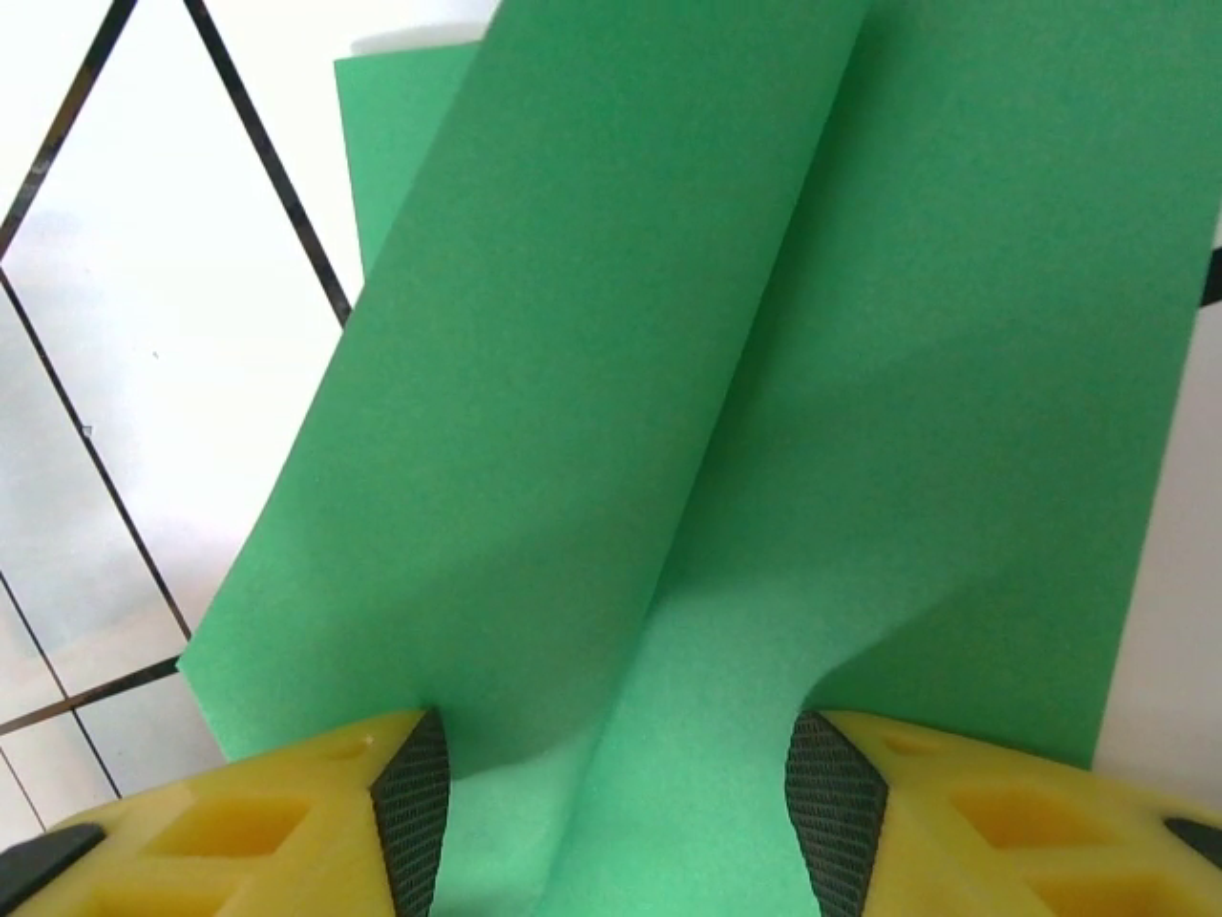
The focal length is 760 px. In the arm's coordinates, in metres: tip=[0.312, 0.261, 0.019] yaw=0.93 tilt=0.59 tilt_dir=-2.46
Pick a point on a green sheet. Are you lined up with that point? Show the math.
Green sheet: pixel (905, 530)
Going straight down, the gripper lands at: (648, 722)
Error right in the picture ≈ 0.027 m
Error up in the picture ≈ 0.032 m
Picture right, in the arm's axes = (cos(yaw), sin(yaw)) = (cos(0.93), sin(0.93)) = (0.598, 0.802)
Picture up, in the arm's axes = (-sin(yaw), cos(yaw)) = (-0.802, 0.598)
Move = error right × picture right + error up × picture up = 0.027 × (0.598, 0.802) + 0.032 × (-0.802, 0.598) = (-0.010, 0.041) m
Goal = tip + move = (0.312, 0.261) + (-0.010, 0.041) = (0.302, 0.302) m
Distance to move = √((-0.010)² + 0.041²) = 0.042 m
Lined up (within 0.02 m)? 0.042 ≥ 0.02, so no
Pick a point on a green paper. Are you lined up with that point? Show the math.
Green paper: pixel (396, 96)
Going straight down, the gripper lands at: (648, 722)
Error right in the picture ≈ -0.037 m
Error up in the picture ≈ 0.077 m
Picture right, in the arm's axes = (cos(yaw), sin(yaw)) = (cos(0.93), sin(0.93)) = (0.598, 0.802)
Picture up, in the arm's axes = (-sin(yaw), cos(yaw)) = (-0.802, 0.598)
Move = error right × picture right + error up × picture up = -0.037 × (0.598, 0.802) + 0.077 × (-0.802, 0.598) = (-0.084, 0.016) m
Goal = tip + move = (0.312, 0.261) + (-0.084, 0.016) = (0.228, 0.277) m
Distance to move = √((-0.084)² + 0.016²) = 0.086 m
Lined up (within 0.02 m)? 0.086 ≥ 0.02, so no
